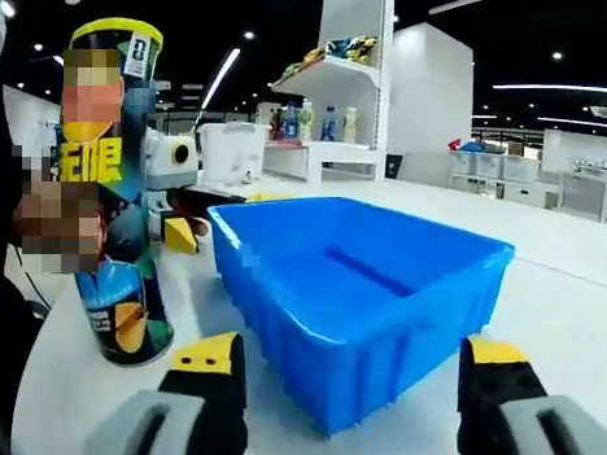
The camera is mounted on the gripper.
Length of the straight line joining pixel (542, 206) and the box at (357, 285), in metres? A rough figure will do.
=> 2.27m
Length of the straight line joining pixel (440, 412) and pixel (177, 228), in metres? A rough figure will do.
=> 0.27m
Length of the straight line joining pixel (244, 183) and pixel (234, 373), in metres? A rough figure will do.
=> 0.99m
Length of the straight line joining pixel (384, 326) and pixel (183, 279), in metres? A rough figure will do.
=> 0.25m
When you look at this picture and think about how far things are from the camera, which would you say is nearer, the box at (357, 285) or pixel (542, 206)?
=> the box at (357, 285)
